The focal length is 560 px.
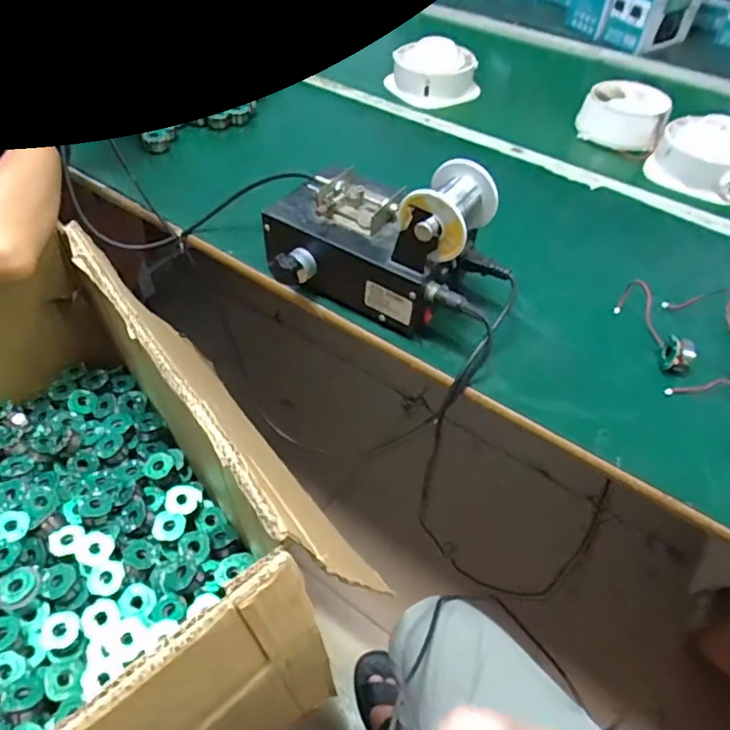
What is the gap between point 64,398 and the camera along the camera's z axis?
682 millimetres

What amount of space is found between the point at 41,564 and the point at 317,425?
95.0cm

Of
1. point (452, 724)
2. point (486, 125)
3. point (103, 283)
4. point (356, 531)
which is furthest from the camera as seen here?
point (486, 125)

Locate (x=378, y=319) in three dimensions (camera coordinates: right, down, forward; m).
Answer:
(0.013, -0.045, 0.550)

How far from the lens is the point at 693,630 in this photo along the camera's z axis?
1126 millimetres

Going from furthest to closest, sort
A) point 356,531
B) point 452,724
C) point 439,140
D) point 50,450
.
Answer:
point 356,531, point 439,140, point 50,450, point 452,724

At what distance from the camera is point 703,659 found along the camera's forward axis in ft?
3.674

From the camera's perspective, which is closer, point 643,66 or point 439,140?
point 439,140

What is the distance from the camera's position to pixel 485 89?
4.780 ft

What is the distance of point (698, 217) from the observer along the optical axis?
70.4cm

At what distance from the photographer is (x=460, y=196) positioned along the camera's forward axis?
491mm

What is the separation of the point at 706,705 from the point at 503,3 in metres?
1.531

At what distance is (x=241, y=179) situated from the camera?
0.792 meters

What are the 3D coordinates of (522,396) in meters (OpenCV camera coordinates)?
(0.142, 0.028, 0.509)

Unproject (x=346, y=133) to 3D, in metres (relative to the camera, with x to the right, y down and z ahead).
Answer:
(-0.028, -0.347, 0.847)

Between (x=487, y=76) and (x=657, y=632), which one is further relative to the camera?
(x=487, y=76)

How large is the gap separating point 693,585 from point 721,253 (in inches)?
27.53

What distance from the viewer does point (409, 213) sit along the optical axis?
0.465 meters

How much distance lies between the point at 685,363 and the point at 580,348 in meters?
0.095

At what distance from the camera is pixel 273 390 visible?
1.465 m

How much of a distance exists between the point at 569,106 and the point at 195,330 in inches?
37.68

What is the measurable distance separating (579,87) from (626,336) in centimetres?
81.4

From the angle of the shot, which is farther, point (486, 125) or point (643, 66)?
point (486, 125)
